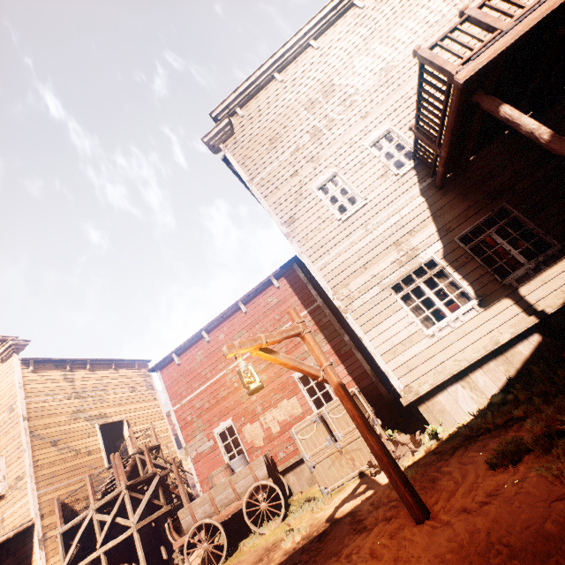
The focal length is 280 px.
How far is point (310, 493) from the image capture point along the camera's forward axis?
340 inches

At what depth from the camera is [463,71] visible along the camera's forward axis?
15.2 feet

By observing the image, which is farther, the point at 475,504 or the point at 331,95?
the point at 331,95

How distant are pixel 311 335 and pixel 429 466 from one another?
327 cm

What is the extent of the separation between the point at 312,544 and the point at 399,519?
2.13 metres

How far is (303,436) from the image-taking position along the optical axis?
26.2 feet

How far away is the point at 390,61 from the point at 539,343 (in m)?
9.21

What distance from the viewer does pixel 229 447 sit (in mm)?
11227

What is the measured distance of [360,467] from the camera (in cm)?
726

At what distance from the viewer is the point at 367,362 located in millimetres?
10391

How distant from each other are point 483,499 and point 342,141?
9.04 meters

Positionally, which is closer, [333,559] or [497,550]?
[497,550]

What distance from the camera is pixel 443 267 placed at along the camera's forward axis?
696 cm

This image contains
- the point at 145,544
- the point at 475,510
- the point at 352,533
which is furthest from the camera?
the point at 145,544

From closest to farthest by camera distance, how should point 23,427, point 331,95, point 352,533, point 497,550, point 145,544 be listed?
point 497,550, point 352,533, point 331,95, point 23,427, point 145,544

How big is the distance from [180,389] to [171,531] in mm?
5013

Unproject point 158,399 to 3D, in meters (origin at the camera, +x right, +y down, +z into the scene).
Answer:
(-8.61, 8.12, 19.61)

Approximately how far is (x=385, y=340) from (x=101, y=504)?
40.1 feet

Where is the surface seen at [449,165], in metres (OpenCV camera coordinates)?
(4.22, -2.95, 7.13)

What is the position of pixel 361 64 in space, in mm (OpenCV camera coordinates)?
(2655, -7342, 9492)

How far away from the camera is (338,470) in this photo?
24.3 ft

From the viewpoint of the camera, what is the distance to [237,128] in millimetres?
10891

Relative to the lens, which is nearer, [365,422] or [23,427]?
[365,422]
